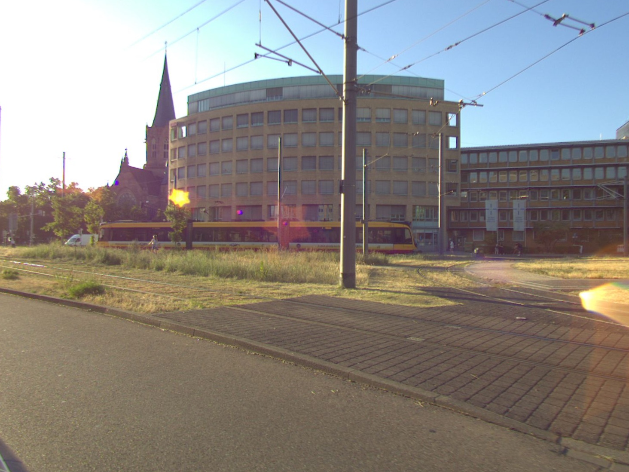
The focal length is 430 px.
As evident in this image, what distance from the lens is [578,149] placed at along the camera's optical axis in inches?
2518

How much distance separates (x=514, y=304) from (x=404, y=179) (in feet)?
181

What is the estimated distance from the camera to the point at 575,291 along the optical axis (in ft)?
38.8

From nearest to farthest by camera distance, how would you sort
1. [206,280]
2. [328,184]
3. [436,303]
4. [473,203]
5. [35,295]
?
[436,303], [35,295], [206,280], [328,184], [473,203]

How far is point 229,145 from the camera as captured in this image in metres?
68.6

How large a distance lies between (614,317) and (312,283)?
29.0 feet

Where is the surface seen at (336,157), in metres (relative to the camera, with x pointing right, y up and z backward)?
(3.26, 11.25, -63.20)

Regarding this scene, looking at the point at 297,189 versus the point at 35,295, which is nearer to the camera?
the point at 35,295

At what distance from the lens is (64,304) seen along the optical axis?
9419 millimetres

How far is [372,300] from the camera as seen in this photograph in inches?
397

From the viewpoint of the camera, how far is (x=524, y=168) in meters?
65.0

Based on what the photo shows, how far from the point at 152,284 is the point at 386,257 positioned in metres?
15.1

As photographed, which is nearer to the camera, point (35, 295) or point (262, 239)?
point (35, 295)

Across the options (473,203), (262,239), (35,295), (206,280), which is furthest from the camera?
(473,203)

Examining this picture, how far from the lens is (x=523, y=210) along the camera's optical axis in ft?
184

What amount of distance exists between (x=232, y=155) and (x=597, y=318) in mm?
64398

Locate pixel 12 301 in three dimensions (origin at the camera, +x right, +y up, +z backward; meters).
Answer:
(-6.82, -1.44, -10.01)

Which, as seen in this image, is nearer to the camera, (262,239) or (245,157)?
(262,239)

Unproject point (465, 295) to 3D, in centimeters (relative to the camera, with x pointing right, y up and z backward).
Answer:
(381, -146, -1066)

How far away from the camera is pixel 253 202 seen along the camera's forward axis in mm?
66232

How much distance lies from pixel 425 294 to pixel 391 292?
101cm

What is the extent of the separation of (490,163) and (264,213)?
37101mm

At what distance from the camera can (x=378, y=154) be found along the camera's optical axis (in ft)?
207
